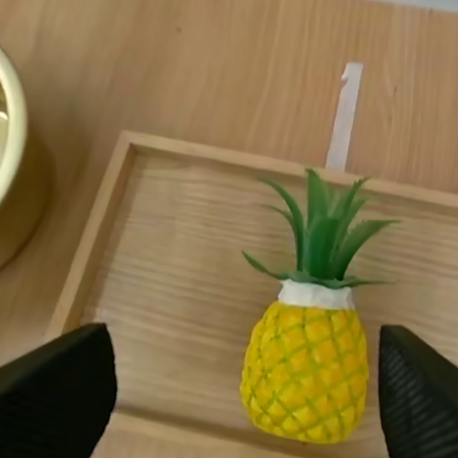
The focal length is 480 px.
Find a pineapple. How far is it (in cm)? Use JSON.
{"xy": [304, 383], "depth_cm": 20.3}
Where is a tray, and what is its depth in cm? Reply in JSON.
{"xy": [162, 272], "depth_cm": 27.6}
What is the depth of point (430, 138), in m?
0.310
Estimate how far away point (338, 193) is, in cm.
28.1
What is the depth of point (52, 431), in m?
0.089
